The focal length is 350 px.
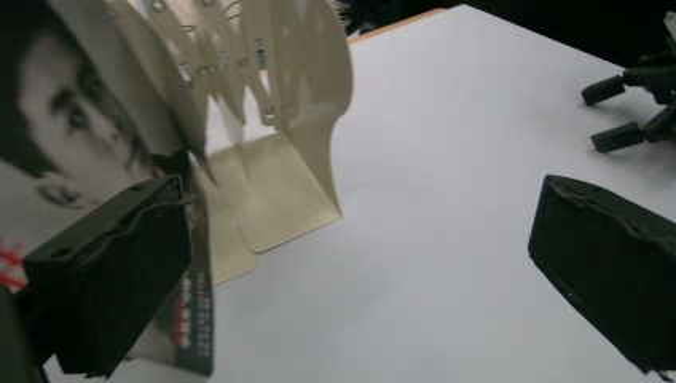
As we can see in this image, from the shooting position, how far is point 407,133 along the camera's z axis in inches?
15.45

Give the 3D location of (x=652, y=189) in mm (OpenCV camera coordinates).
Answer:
(315, -3, 344)

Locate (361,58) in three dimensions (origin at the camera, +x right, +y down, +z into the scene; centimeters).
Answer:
(3.3, -19.4, 50.1)

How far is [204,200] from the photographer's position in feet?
1.053

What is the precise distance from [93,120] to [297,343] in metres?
0.190

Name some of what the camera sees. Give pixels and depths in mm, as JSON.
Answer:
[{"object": "magazine", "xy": [72, 136], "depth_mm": 177}, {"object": "rack", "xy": [271, 120], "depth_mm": 373}]

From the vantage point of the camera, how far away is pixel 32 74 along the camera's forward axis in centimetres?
16.6

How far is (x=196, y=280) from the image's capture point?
0.251 meters

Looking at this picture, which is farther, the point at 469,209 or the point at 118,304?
the point at 469,209

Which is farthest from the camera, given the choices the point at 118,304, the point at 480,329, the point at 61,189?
the point at 480,329

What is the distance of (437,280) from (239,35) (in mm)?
263

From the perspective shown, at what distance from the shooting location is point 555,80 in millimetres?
472

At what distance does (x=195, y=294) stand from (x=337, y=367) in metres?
0.110

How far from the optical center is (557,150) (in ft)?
1.246

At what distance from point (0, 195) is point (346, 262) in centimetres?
21.1

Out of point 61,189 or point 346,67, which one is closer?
point 61,189

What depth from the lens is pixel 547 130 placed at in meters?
0.402

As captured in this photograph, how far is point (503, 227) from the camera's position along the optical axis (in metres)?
0.309
